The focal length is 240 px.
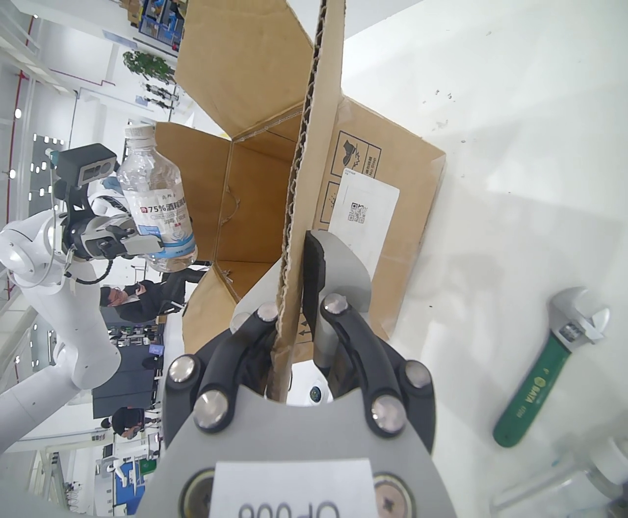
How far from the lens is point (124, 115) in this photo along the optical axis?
5.168 metres

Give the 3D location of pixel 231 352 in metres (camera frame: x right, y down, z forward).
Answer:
(-0.022, 0.031, 0.069)

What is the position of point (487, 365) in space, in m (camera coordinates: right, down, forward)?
(0.177, 0.115, 0.213)

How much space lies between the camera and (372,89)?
0.370 meters

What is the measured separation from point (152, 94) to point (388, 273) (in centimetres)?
688.0

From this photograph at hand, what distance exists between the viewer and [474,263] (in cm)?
23.2

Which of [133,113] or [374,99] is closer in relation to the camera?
[374,99]

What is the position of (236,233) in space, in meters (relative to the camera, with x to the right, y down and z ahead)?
(-0.122, -0.026, 0.415)

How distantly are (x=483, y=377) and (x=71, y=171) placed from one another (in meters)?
0.507

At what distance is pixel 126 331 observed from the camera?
4.496m

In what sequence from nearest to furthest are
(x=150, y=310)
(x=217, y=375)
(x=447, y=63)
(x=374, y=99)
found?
1. (x=217, y=375)
2. (x=447, y=63)
3. (x=374, y=99)
4. (x=150, y=310)

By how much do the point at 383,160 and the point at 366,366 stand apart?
0.538ft

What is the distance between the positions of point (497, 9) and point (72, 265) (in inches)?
25.95

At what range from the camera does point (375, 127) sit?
0.171 m

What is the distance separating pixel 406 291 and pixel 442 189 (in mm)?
130

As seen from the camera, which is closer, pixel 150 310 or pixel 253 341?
pixel 253 341

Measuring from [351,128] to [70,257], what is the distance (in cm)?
39.7

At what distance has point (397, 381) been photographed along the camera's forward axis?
67mm

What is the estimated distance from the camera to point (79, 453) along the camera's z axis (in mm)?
4070

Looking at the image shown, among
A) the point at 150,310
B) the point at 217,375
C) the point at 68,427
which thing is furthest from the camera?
the point at 68,427

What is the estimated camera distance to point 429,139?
0.285 metres

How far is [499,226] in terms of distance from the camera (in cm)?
21.7

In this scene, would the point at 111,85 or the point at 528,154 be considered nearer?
the point at 528,154
